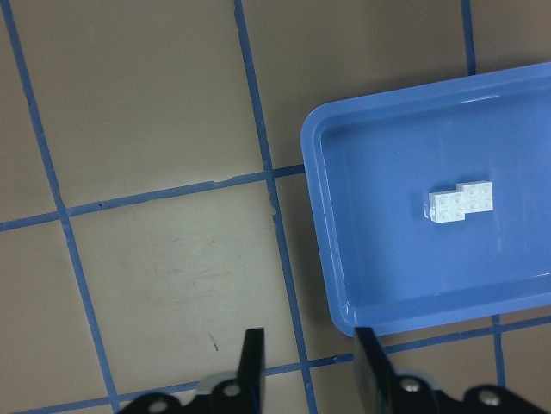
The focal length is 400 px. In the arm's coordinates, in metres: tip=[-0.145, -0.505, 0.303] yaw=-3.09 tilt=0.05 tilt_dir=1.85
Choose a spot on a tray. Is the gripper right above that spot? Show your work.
Tray: pixel (379, 268)
Spot straight below the gripper: (285, 217)
Error right in the image ≈ 0.111 m
Error up in the image ≈ -0.062 m
Image right, in the arm's axes = (cos(yaw), sin(yaw)) = (cos(-3.09), sin(-3.09)) = (-0.999, -0.052)
Image up, in the arm's axes = (-sin(yaw), cos(yaw)) = (0.052, -0.999)
Move = error right * image right + error up * image up = 0.111 * (-0.999, -0.052) + (-0.062) * (0.052, -0.999) = (-0.114, 0.056) m
Goal = tip + move = (-0.145, -0.505) + (-0.114, 0.056) = (-0.259, -0.449) m
Distance to move = sqrt((-0.114)^2 + 0.056^2) = 0.127 m
Lined up (within 0.02 m)? 0.127 >= 0.02, so no
